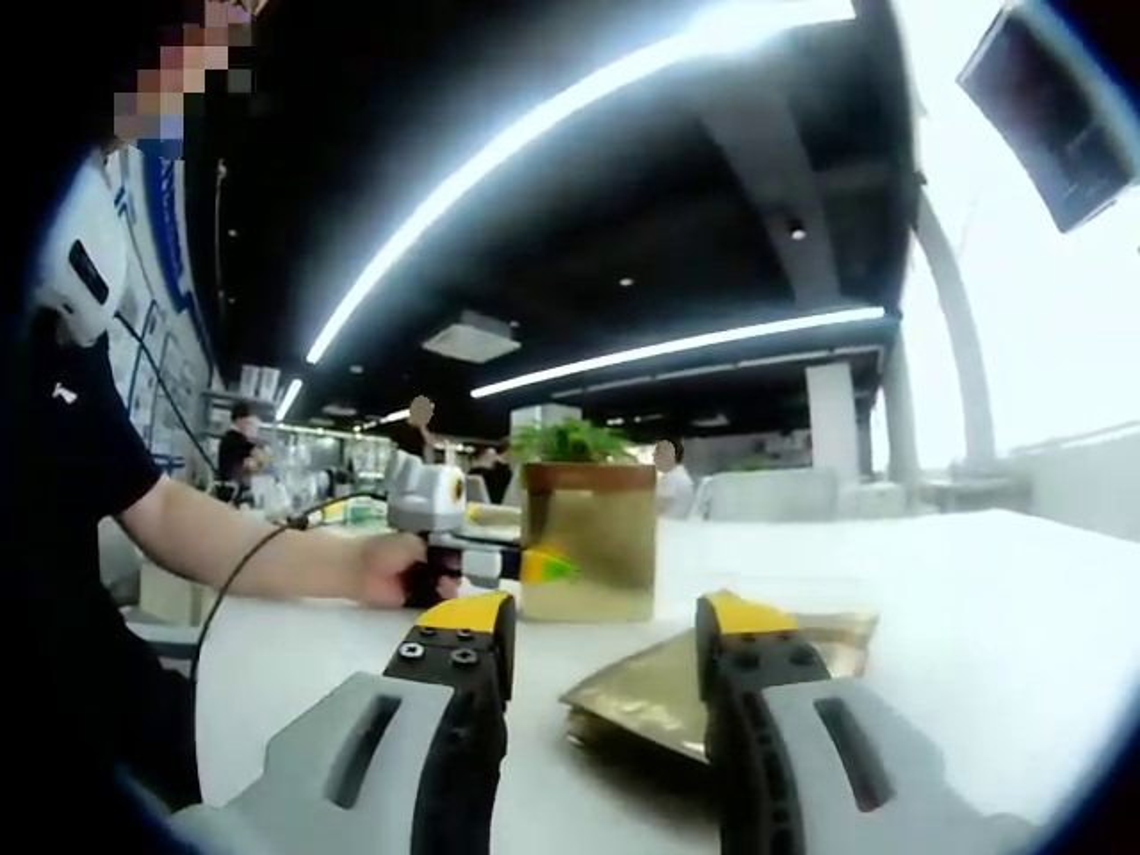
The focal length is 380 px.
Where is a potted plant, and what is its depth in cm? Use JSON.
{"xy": [588, 494], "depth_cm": 34.9}
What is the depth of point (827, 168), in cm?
192.1
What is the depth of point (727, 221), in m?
2.596
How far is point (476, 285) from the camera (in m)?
3.393
